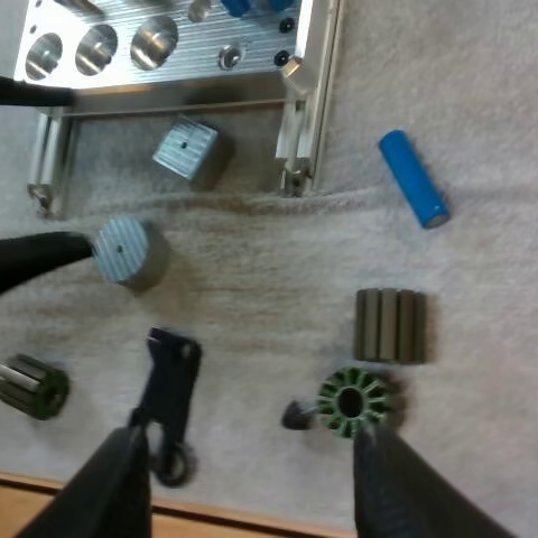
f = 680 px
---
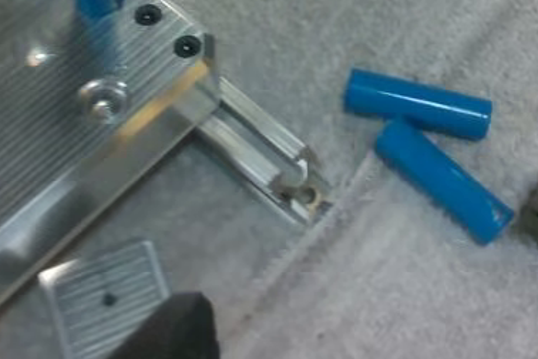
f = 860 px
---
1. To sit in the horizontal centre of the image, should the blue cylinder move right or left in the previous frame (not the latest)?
Left.
